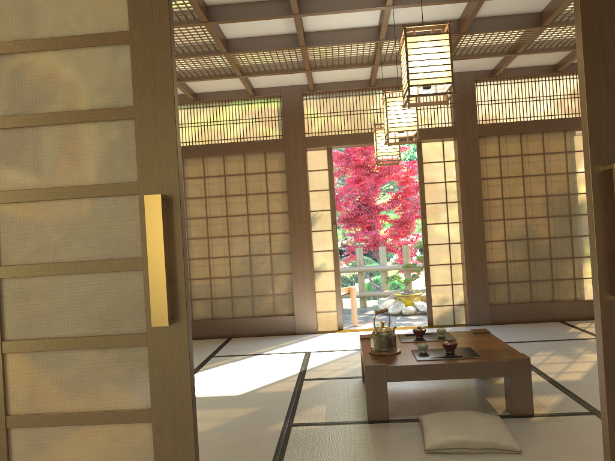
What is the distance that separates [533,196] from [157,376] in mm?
5928

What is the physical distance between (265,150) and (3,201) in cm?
522

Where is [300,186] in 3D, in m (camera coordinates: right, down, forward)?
(-0.08, -0.52, 6.39)

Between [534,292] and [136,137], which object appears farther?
[534,292]

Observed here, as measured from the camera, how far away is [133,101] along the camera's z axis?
1.26m

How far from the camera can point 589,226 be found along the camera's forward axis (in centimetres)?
121

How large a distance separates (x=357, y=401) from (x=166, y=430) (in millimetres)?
2646

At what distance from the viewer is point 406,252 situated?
9.05 metres

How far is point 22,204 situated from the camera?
4.22 feet

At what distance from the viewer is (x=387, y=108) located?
3.73 meters

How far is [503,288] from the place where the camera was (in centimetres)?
632

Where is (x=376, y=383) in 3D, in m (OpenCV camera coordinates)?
(0.43, 0.95, 3.28)

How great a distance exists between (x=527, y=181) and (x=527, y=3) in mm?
2343

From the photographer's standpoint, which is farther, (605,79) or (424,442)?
(424,442)

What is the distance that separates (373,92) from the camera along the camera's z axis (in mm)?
6434

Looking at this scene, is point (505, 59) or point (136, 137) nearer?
point (136, 137)

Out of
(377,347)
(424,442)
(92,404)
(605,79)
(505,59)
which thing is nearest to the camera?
(605,79)

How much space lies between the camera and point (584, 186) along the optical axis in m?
6.27

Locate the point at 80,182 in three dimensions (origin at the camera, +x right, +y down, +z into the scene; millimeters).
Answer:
(-545, -116, 1277)

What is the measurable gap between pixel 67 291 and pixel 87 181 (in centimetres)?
27

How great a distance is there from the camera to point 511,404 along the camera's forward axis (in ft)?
10.6

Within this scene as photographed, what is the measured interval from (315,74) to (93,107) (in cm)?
500

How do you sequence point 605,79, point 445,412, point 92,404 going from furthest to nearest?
1. point 445,412
2. point 92,404
3. point 605,79
